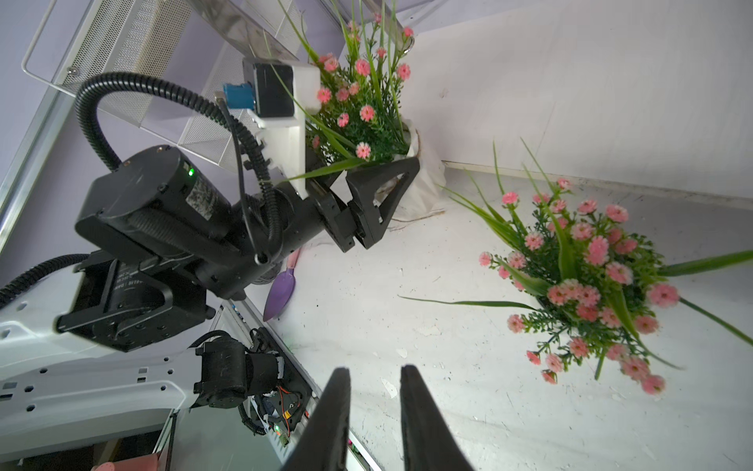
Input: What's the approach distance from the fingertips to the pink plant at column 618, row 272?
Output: 0.050 m.
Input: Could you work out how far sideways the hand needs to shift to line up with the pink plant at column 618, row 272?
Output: 0.125 m right.
